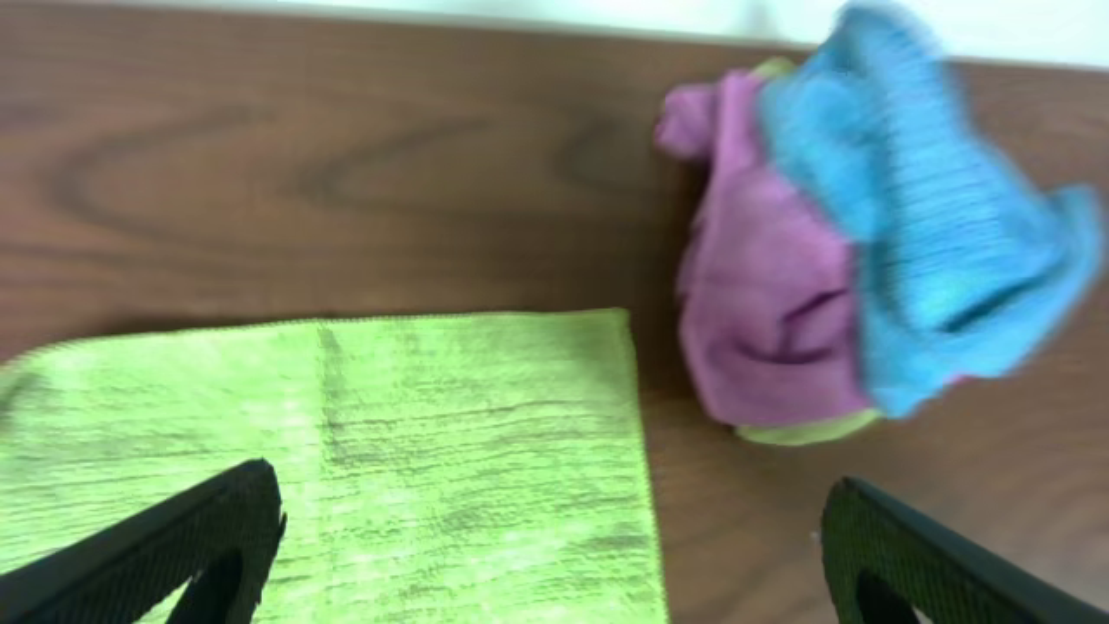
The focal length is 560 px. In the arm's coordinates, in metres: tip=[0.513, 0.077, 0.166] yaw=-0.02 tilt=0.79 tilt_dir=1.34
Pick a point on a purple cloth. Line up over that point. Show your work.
Purple cloth: at (765, 279)
Where the gripper would land: (470, 510)
Offset right in the picture ≈ 0.129 m
Offset up in the picture ≈ 0.105 m
Picture right, in the arm's axes = (cos(yaw), sin(yaw)) = (cos(-0.02), sin(-0.02)) = (1.000, -0.020)
Picture up, in the arm's axes = (-sin(yaw), cos(yaw)) = (0.020, 1.000)
Move = offset right × picture right + offset up × picture up = 0.129 × (1.000, -0.020) + 0.105 × (0.020, 1.000) = (0.131, 0.102) m
Goal = tip + move = (0.513, 0.077) + (0.131, 0.102) = (0.644, 0.179) m
Length of the move = √(0.131² + 0.102²) = 0.166 m
Already lined up (within 0.02 m)? 0.166 ≥ 0.02, so no
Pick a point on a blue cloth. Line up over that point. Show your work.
Blue cloth: at (976, 250)
Where the gripper would land: (470, 510)
Offset right in the picture ≈ 0.192 m
Offset up in the picture ≈ 0.102 m
Picture right, in the arm's axes = (cos(yaw), sin(yaw)) = (cos(-0.02), sin(-0.02)) = (1.000, -0.020)
Picture up, in the arm's axes = (-sin(yaw), cos(yaw)) = (0.020, 1.000)
Move = offset right × picture right + offset up × picture up = 0.192 × (1.000, -0.020) + 0.102 × (0.020, 1.000) = (0.194, 0.098) m
Goal = tip + move = (0.513, 0.077) + (0.194, 0.098) = (0.707, 0.175) m
Length of the move = √(0.194² + 0.098²) = 0.217 m
Already lined up (within 0.02 m)? 0.217 ≥ 0.02, so no
